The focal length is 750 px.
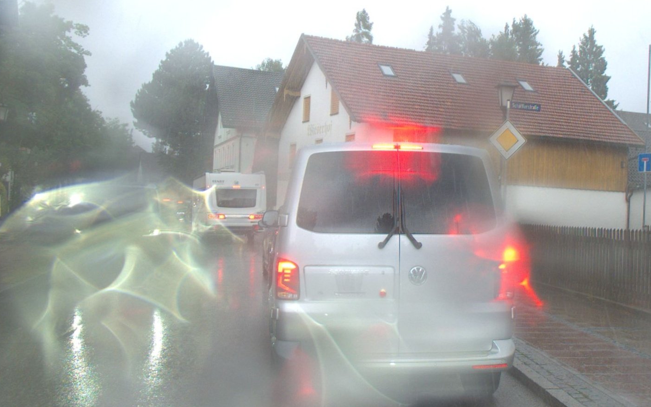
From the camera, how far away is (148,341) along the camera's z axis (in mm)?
8458

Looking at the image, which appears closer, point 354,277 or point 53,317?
point 354,277

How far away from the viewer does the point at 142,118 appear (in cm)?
7647

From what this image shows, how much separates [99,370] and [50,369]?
420mm

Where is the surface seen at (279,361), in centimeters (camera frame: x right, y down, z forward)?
(-32, 108, 540)

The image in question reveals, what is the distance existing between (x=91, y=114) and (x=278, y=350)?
4769 centimetres

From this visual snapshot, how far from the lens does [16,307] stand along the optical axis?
1119cm

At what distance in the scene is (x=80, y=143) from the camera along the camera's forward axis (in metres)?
49.0

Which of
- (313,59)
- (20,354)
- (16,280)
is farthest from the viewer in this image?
(313,59)

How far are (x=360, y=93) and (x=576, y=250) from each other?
22061 millimetres

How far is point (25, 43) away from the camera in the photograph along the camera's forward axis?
2922 cm

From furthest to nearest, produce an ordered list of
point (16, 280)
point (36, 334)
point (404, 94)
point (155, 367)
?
point (404, 94) → point (16, 280) → point (36, 334) → point (155, 367)

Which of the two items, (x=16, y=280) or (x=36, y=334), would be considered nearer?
(x=36, y=334)

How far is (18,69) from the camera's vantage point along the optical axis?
2881cm

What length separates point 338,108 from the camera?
35.4 metres

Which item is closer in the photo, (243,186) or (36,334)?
(36,334)

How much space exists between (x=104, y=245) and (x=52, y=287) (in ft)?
7.50

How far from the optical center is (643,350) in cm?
722

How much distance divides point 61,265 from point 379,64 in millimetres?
22311

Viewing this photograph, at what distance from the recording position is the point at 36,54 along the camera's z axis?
29.1 metres

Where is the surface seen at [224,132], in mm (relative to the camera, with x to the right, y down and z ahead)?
(-8509, -5722, 64196)

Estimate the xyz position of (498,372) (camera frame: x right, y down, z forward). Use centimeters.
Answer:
(121, 112, 515)

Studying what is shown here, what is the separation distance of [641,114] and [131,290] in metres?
17.3
